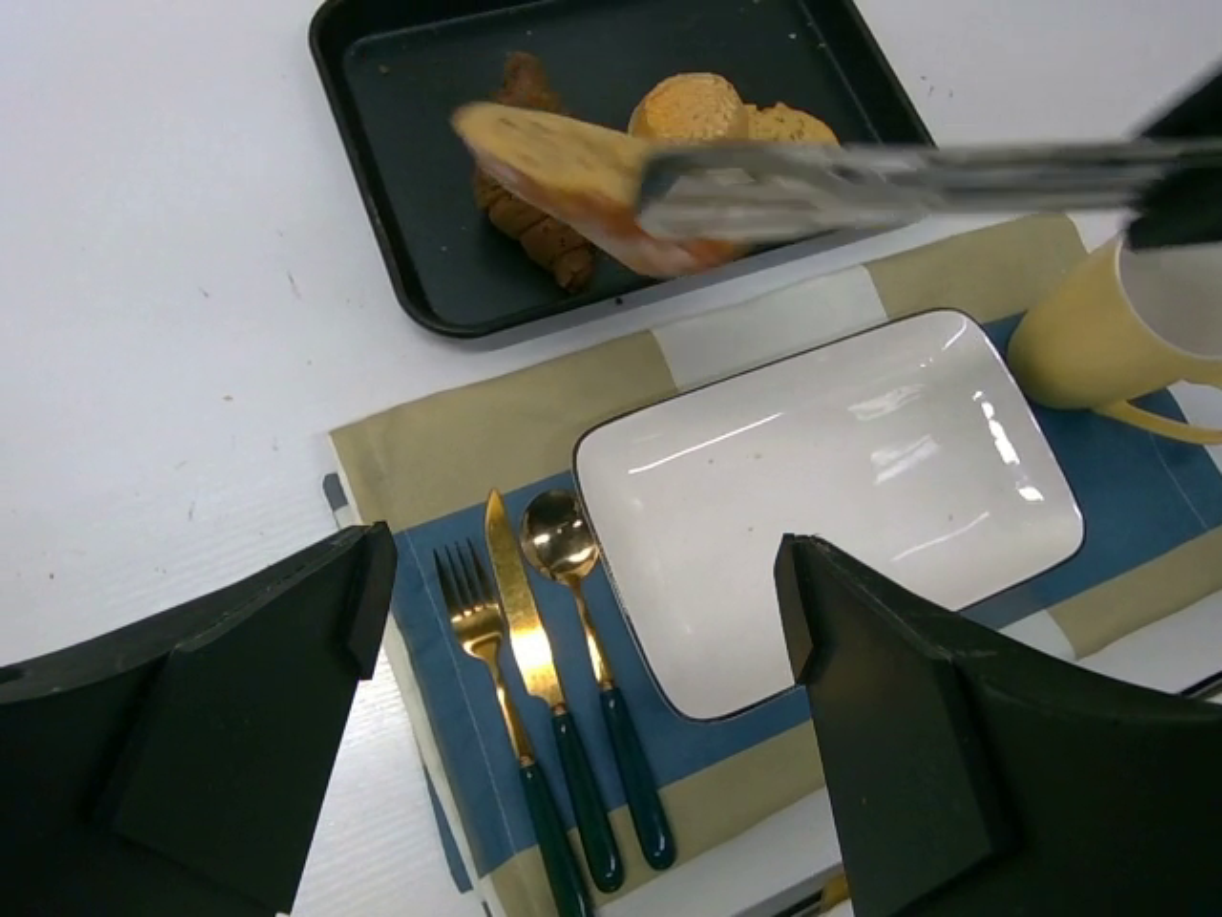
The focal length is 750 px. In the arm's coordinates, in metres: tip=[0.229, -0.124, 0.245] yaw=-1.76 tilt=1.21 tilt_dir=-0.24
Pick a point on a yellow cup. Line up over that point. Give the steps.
Yellow cup: at (1131, 325)
Where the gripper would land: (535, 650)
Error right in the picture ≈ 0.272 m
Error up in the picture ≈ 0.145 m
Picture right, in the arm's axes = (cos(yaw), sin(yaw)) = (cos(-1.76), sin(-1.76)) = (-0.188, -0.982)
Picture up, in the arm's axes = (-sin(yaw), cos(yaw)) = (0.982, -0.188)
Move = error right × picture right + error up × picture up = 0.272 × (-0.188, -0.982) + 0.145 × (0.982, -0.188) = (0.091, -0.294) m
New position = tip + move = (0.229, -0.124) + (0.091, -0.294) = (0.320, -0.418) m
Length of the move = √(0.091² + (-0.294)²) = 0.308 m
Lined up to begin with (within 0.02 m)? 0.308 ≥ 0.02, so no
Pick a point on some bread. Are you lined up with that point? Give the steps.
Bread: at (690, 106)
Where the gripper would land: (535, 650)
Error right in the picture ≈ 0.069 m
Error up in the picture ≈ 0.281 m
Picture right, in the arm's axes = (cos(yaw), sin(yaw)) = (cos(-1.76), sin(-1.76)) = (-0.188, -0.982)
Picture up, in the arm's axes = (-sin(yaw), cos(yaw)) = (0.982, -0.188)
Move = error right × picture right + error up × picture up = 0.069 × (-0.188, -0.982) + 0.281 × (0.982, -0.188) = (0.263, -0.121) m
New position = tip + move = (0.229, -0.124) + (0.263, -0.121) = (0.492, -0.245) m
Length of the move = √(0.263² + (-0.121)²) = 0.289 m
Lined up (within 0.02 m)? 0.289 ≥ 0.02, so no
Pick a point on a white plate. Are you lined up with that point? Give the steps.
White plate: at (892, 444)
Where the gripper would land: (535, 650)
Error right in the picture ≈ 0.190 m
Error up in the picture ≈ 0.112 m
Picture right, in the arm's axes = (cos(yaw), sin(yaw)) = (cos(-1.76), sin(-1.76)) = (-0.188, -0.982)
Picture up, in the arm's axes = (-sin(yaw), cos(yaw)) = (0.982, -0.188)
Move = error right × picture right + error up × picture up = 0.190 × (-0.188, -0.982) + 0.112 × (0.982, -0.188) = (0.074, -0.208) m
New position = tip + move = (0.229, -0.124) + (0.074, -0.208) = (0.303, -0.332) m
Length of the move = √(0.074² + (-0.208)²) = 0.221 m
Lined up (within 0.02 m)? 0.221 ≥ 0.02, so no
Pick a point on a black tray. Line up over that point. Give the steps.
Black tray: at (401, 62)
Where the gripper would land: (535, 650)
Error right in the picture ≈ -0.097 m
Error up in the picture ≈ 0.350 m
Picture right, in the arm's axes = (cos(yaw), sin(yaw)) = (cos(-1.76), sin(-1.76)) = (-0.188, -0.982)
Picture up, in the arm's axes = (-sin(yaw), cos(yaw)) = (0.982, -0.188)
Move = error right × picture right + error up × picture up = -0.097 × (-0.188, -0.982) + 0.350 × (0.982, -0.188) = (0.362, 0.029) m
New position = tip + move = (0.229, -0.124) + (0.362, 0.029) = (0.591, -0.095) m
Length of the move = √(0.362² + 0.029²) = 0.363 m
Lined up to begin with (within 0.02 m)? 0.363 ≥ 0.02, so no
